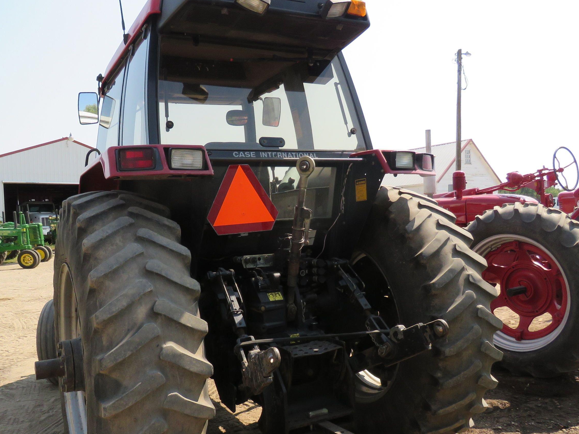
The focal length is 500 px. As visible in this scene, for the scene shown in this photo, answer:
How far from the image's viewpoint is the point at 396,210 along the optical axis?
2697 millimetres

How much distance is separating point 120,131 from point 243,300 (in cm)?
121

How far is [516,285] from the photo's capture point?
428 cm

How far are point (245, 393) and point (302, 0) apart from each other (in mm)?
1880

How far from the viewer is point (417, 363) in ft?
7.70

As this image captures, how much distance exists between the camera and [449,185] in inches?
1275

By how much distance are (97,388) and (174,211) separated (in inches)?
37.6

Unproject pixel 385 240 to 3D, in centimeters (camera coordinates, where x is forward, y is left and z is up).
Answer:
(270, -51, -12)

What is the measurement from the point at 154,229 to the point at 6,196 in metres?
31.5

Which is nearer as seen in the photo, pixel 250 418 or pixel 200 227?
pixel 200 227

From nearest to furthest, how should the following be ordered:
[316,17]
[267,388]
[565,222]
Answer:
[267,388]
[316,17]
[565,222]

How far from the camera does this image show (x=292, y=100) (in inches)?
112

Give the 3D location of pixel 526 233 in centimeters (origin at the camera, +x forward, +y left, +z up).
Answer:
(405, -186, -13)

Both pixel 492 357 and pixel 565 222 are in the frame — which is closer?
pixel 492 357

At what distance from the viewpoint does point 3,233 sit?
16060 millimetres

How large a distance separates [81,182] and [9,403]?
200 cm

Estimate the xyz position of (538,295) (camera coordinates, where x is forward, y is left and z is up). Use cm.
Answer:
(413, -200, -63)

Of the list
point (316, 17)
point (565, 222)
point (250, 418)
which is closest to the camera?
point (316, 17)

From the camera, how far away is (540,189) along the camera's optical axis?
24.6 feet

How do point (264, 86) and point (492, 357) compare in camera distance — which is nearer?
point (492, 357)

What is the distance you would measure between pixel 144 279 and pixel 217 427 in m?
1.75

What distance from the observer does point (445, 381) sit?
223cm

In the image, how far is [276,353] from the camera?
1.92 m
